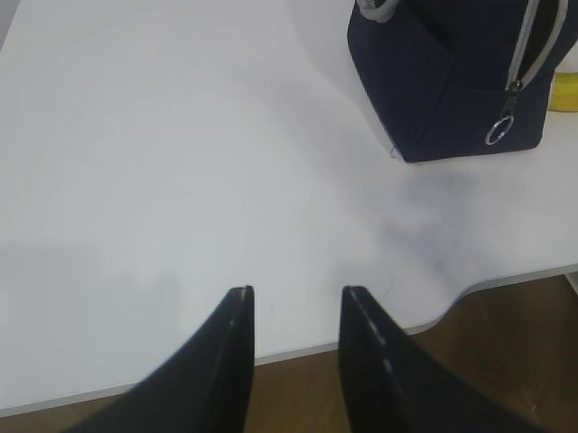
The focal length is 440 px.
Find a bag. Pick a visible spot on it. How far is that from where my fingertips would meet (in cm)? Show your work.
Where the fingertips would meet: at (299, 332), depth ≈ 12.0 cm
Bag: at (434, 80), depth ≈ 38.7 cm
Ahead = object depth - fingertip depth = 38.7 - 12.0 = 26.7 cm
Right of the fingertips ≈ 12.4 cm
Down from the fingertips ≈ -14.0 cm
Straight-line distance = sqrt(ahead^2 + right^2 + down^2) = sqrt(26.7^2 + 12.4^2 + (-14.0)^2) = 32.6 cm
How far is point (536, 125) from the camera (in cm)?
44.4
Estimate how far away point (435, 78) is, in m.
0.39
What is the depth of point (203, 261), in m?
0.39
